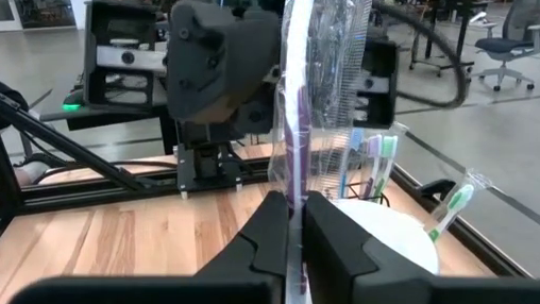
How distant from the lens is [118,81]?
0.186 m

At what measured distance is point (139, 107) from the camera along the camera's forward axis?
0.188 meters

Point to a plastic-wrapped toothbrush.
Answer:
(324, 51)

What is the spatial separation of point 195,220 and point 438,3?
4.953 metres

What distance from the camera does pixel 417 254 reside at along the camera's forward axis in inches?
8.58

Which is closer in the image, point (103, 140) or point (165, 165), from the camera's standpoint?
point (165, 165)

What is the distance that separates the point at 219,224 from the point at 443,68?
5072 mm

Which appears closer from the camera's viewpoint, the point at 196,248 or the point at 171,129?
the point at 196,248

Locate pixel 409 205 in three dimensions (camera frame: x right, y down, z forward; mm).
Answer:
(250, 96, 622)

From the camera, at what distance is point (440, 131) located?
3118 mm

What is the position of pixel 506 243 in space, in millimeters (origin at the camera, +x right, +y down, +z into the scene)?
(1259, 490, 1852)

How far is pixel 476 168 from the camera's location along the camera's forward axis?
2531 millimetres

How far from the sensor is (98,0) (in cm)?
17.8

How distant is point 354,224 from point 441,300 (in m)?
0.045

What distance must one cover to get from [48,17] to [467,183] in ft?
20.686

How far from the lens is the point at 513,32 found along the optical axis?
12.734ft

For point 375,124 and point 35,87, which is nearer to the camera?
point 375,124

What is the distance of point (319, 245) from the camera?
0.256ft
